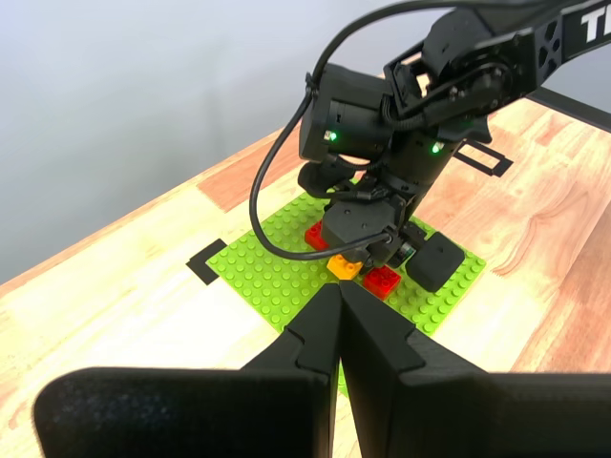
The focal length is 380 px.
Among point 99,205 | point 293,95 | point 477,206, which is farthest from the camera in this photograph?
point 293,95

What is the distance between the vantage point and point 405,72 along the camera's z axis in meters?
0.308

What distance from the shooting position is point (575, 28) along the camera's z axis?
0.844 feet

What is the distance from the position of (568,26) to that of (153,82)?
3.199 feet

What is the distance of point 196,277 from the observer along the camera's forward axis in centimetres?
45.4

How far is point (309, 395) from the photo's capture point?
0.035 metres

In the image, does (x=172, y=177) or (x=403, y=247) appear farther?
(x=172, y=177)

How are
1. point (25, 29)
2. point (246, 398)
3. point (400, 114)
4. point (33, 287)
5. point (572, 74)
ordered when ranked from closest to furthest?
1. point (246, 398)
2. point (400, 114)
3. point (33, 287)
4. point (25, 29)
5. point (572, 74)

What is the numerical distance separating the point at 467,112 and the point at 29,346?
47.6 cm

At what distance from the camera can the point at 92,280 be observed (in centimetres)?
44.7

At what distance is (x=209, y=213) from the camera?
1.718 feet

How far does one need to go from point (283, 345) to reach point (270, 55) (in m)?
1.319

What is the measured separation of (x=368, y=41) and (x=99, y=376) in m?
1.750

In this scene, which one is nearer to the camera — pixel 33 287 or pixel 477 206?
pixel 33 287

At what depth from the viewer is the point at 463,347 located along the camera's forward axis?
0.407 meters

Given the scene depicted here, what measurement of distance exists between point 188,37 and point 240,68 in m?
0.212

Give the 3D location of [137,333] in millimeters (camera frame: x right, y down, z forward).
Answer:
(-179, 114, 405)

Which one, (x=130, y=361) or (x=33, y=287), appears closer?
(x=130, y=361)

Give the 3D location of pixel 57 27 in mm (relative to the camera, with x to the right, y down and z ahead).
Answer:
(-510, -419, 774)

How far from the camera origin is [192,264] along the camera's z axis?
0.467 meters

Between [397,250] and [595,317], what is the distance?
267 millimetres

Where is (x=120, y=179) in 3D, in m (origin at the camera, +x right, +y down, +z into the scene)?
(-0.533, -0.142, 1.094)

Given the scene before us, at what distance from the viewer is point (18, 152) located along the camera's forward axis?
33.52 inches
